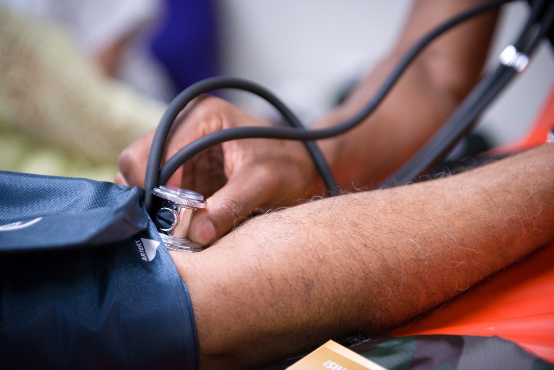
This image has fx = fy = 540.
The stethoscope chest piece at (x=176, y=217) is approximately 0.038 metres in width.
From the look of it, the stethoscope chest piece at (x=176, y=217) is 0.319 metres from the camera.
